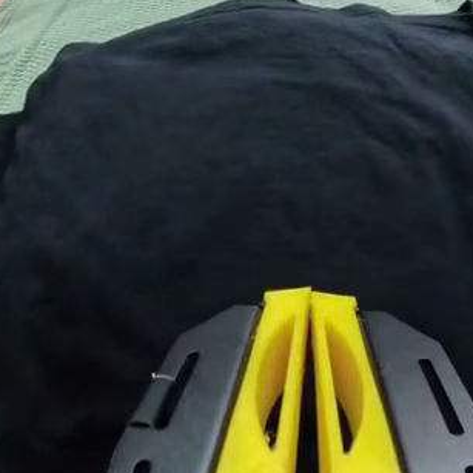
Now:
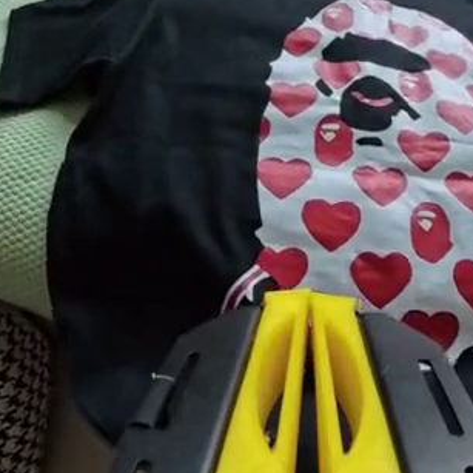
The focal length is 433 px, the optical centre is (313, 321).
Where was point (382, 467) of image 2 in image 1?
moved
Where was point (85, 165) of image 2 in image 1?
out of view
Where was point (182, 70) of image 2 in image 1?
hidden
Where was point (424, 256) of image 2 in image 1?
out of view
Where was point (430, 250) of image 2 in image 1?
out of view
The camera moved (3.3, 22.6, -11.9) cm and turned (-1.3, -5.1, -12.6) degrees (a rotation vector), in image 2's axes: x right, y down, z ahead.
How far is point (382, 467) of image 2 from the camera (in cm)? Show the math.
Match in image 1: it moved, so can't triangulate
Depth ≈ 7.7 cm
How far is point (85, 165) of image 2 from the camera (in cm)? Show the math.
Match in image 1: out of view, so can't triangulate
Depth ≈ 26.2 cm
